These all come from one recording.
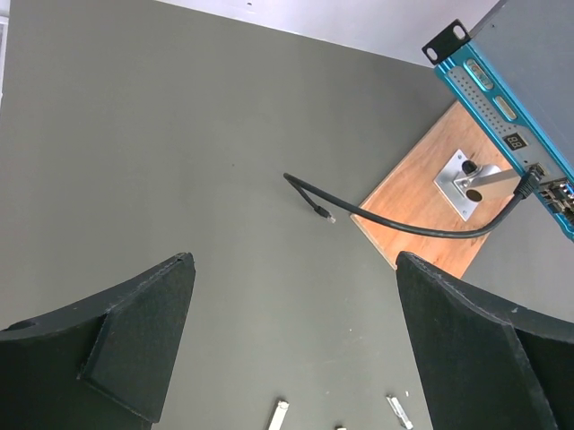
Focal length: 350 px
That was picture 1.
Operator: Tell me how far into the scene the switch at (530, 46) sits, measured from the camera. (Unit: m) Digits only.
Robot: 0.302
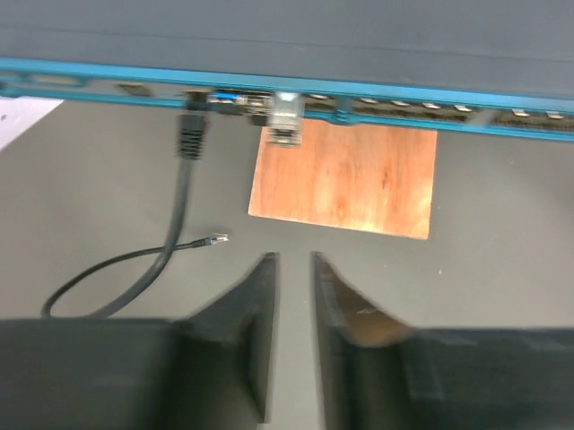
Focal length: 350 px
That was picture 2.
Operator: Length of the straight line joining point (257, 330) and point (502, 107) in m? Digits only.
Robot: 0.139
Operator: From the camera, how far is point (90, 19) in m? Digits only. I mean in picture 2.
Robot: 0.165
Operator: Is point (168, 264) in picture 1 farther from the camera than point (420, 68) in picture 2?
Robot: No.
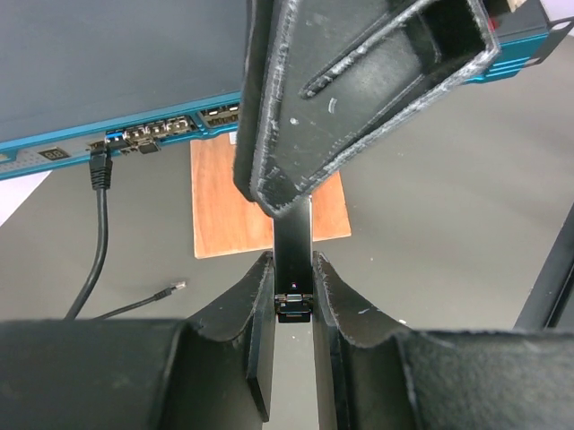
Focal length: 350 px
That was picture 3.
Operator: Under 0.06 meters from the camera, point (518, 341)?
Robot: Yes.
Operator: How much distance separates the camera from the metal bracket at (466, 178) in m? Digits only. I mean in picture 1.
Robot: 0.609
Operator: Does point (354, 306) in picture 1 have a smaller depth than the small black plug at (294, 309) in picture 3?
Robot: No.
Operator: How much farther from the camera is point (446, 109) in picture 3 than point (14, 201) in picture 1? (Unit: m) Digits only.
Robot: 0.160
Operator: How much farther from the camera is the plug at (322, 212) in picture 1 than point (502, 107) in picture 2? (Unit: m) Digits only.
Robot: 0.366
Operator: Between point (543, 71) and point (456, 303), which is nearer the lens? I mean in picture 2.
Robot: point (543, 71)
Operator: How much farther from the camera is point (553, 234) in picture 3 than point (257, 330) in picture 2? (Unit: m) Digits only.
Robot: 0.403
